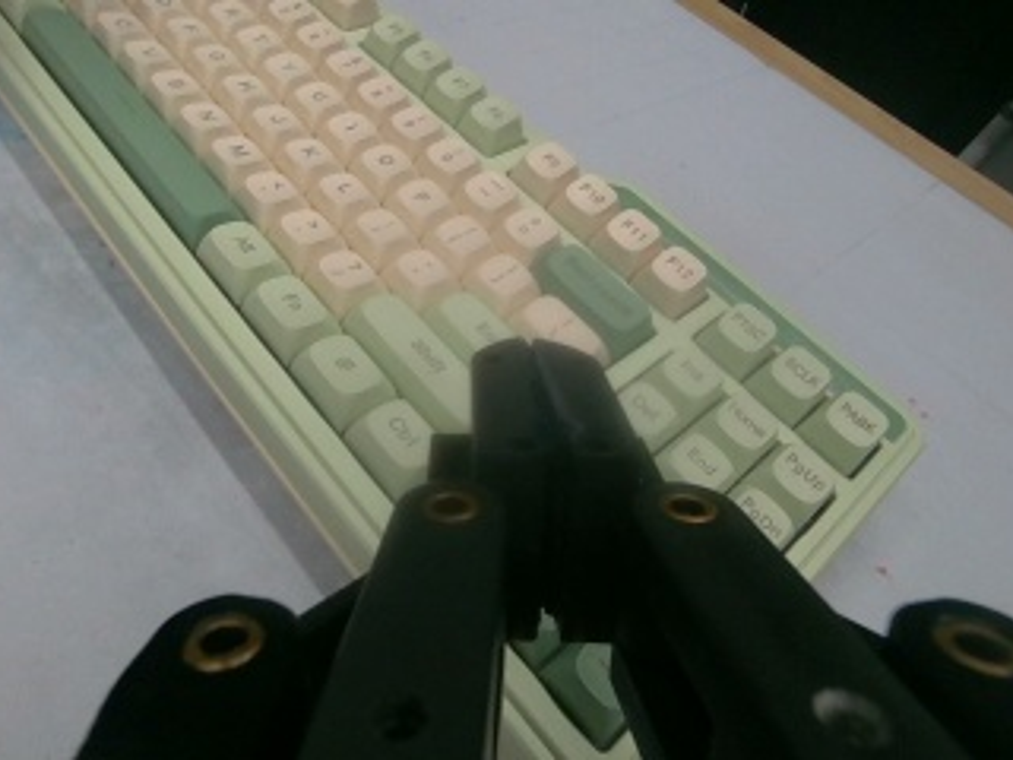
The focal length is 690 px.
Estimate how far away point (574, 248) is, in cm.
20.6
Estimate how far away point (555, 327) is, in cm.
18.9
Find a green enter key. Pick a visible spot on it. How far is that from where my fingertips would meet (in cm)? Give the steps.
Where the fingertips would meet: pixel (527, 419), depth ~ 11.2 cm
Green enter key: pixel (593, 292), depth ~ 19.7 cm
Forward = object depth - fingertip depth = 19.7 - 11.2 = 8.5 cm
Right of the fingertips ~ 2.5 cm
Down from the fingertips ~ -3.1 cm
Straight-line distance = sqrt(forward**2 + right**2 + down**2) = sqrt(8.5**2 + 2.5**2 + (-3.1)**2) = 9.4 cm
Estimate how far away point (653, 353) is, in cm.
19.7
